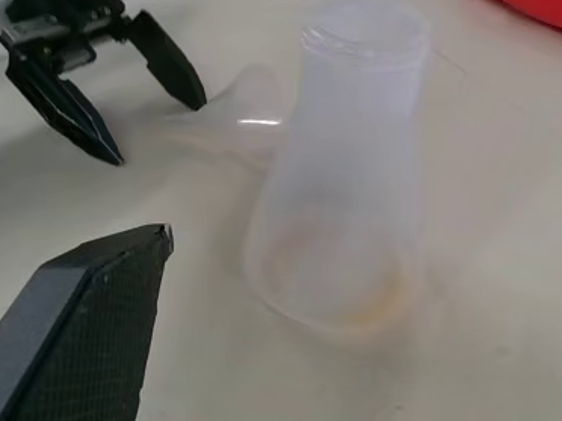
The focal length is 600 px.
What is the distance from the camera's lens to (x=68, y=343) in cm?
6.9

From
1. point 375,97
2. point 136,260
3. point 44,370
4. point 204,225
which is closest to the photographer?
point 44,370

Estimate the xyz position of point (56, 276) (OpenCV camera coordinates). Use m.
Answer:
(-0.027, 0.008, 0.077)

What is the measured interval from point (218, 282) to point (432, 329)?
0.11 meters

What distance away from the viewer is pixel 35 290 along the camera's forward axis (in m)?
0.07

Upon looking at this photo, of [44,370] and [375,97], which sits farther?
[375,97]

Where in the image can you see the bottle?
[336,187]

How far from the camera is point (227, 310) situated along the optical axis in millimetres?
284

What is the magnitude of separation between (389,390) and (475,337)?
0.177ft

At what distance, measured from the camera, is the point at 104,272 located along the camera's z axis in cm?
7.9

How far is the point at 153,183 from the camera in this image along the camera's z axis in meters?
0.35

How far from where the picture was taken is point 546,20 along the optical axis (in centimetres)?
55.6

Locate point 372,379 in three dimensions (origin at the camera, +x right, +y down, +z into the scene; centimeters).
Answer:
(4.0, 7.4, 25.9)

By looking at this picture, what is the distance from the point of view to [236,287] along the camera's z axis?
294 mm

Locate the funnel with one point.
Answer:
[239,121]

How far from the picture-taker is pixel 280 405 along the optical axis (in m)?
0.25

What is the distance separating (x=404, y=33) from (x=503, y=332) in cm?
15.4

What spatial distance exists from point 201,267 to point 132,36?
162 mm

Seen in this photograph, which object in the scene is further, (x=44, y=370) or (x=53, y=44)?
(x=53, y=44)
